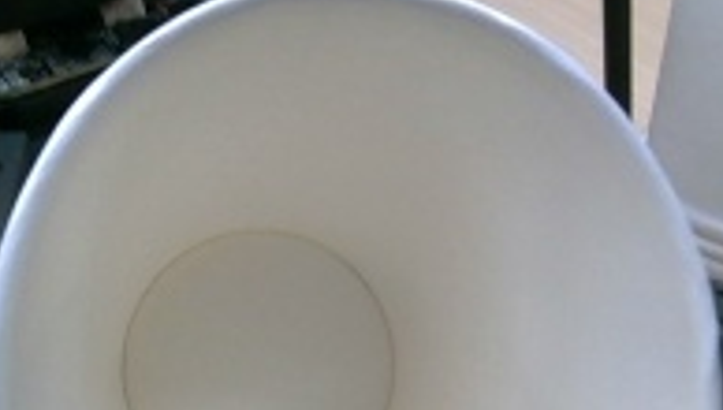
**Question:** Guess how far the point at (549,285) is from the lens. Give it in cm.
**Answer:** 9 cm.

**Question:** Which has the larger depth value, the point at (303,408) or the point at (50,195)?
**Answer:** The point at (303,408).

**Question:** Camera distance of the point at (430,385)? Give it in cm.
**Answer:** 13 cm.

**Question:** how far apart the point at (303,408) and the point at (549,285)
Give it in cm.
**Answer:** 6 cm.

